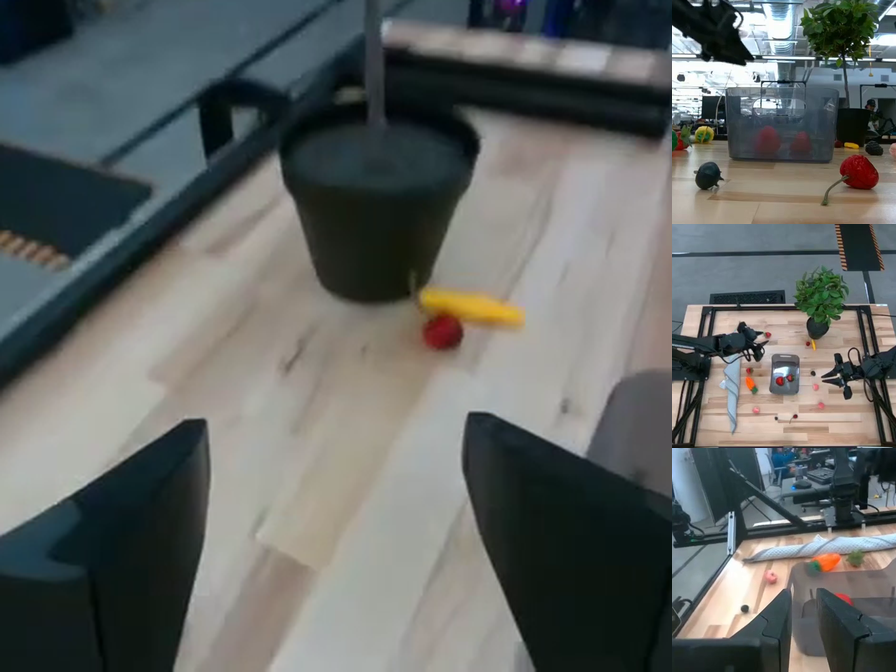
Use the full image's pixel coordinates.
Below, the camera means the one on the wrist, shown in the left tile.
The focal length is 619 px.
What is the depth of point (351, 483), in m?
0.327
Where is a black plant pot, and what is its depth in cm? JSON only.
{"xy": [379, 204], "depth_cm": 34.3}
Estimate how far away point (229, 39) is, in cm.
329.6
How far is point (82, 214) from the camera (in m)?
2.185
